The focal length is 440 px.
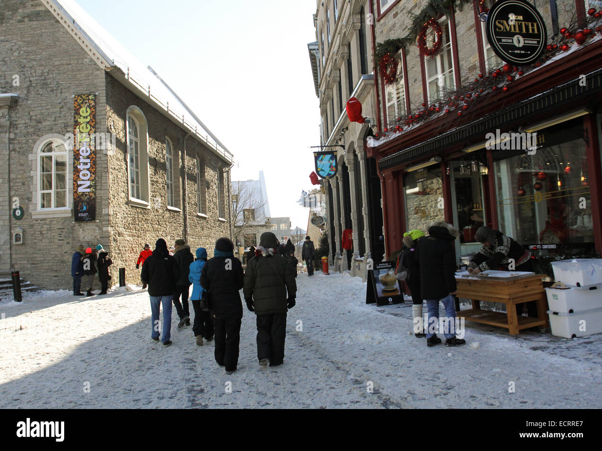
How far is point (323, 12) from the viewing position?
2335 centimetres

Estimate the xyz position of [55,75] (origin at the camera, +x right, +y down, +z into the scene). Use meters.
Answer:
(-9.10, -5.57, 16.35)

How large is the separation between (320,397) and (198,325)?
328 cm

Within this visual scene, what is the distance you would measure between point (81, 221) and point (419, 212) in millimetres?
11841

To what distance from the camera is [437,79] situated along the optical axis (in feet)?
32.7

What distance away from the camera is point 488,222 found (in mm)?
8979

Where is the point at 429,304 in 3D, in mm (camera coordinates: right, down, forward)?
(1717, 1047, 5876)

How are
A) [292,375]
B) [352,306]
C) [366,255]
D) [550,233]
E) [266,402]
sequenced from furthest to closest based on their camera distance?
[366,255]
[352,306]
[550,233]
[292,375]
[266,402]

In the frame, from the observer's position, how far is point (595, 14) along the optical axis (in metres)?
6.05

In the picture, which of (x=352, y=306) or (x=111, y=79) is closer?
(x=352, y=306)

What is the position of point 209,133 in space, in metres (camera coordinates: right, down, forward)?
(-6.47, -6.52, 31.14)

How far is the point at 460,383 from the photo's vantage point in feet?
14.3

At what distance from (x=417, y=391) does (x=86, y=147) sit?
1545 centimetres

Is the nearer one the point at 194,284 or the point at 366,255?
the point at 194,284

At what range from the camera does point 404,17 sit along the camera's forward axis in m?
11.0

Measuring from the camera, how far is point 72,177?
16197 mm

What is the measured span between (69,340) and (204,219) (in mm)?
20220

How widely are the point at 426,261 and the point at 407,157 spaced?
4.92 metres

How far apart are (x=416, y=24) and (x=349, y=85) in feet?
24.2

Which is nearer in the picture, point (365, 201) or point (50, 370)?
point (50, 370)

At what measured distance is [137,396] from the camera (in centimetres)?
461

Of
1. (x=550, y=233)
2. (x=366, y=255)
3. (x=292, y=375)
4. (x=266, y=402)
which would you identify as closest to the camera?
(x=266, y=402)

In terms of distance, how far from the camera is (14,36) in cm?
1664
